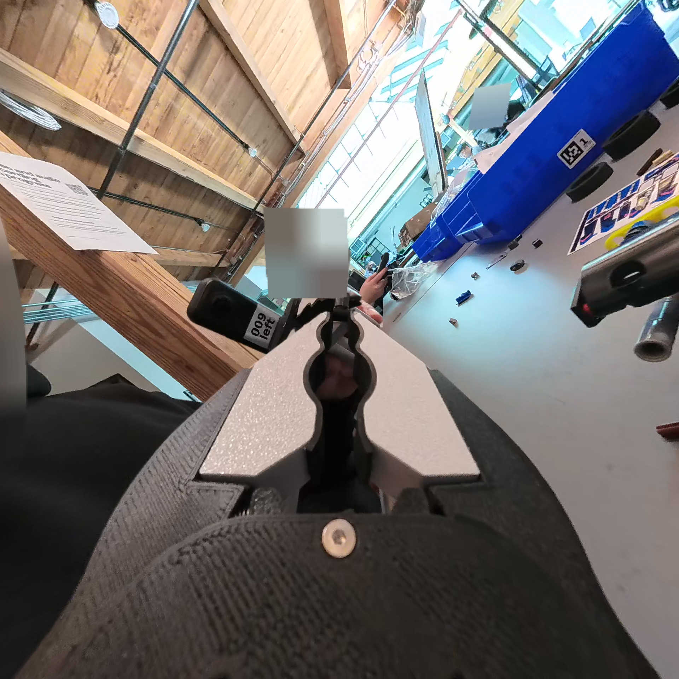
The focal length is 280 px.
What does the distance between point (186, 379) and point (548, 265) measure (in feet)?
2.909

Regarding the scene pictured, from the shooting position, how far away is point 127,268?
80.5cm

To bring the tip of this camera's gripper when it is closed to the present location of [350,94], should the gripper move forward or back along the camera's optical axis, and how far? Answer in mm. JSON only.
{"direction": "forward", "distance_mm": 4415}

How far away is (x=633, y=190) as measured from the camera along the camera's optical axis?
0.849ft

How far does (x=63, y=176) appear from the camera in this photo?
94.0cm

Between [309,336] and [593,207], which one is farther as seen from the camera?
[593,207]

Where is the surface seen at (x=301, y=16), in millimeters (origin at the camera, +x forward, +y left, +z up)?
(3251, 430, 3683)

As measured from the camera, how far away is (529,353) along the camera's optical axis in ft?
0.702

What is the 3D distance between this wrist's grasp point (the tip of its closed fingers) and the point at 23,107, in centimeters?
281.5

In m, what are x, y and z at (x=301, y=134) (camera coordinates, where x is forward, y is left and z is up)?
(4.378, 0.579, 3.155)

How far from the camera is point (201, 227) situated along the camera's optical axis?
4215 millimetres

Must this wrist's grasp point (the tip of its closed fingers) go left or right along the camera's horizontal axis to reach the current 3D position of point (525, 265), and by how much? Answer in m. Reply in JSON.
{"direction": "right", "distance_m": 0.219}

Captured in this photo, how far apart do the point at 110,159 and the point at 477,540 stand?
3.761 metres

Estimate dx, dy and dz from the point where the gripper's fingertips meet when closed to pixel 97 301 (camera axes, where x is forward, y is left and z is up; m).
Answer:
(0.664, 0.695, 0.096)

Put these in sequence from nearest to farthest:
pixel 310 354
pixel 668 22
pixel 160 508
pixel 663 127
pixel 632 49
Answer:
pixel 160 508 → pixel 310 354 → pixel 663 127 → pixel 632 49 → pixel 668 22

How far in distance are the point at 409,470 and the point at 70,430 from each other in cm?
32.0

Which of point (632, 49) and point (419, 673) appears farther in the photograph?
point (632, 49)

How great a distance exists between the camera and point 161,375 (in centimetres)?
298.7

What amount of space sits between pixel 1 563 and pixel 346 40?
211.99 inches

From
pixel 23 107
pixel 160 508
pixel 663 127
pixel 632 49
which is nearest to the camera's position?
pixel 160 508

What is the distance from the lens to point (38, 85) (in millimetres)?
1726

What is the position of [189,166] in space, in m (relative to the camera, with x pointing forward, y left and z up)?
(3.111, 1.636, 1.895)

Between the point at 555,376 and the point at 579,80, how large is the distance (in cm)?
44.6

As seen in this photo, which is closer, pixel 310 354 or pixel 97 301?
pixel 310 354

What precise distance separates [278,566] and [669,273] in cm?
11.9

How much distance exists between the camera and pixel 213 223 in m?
4.633

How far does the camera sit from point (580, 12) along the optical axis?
4.006m
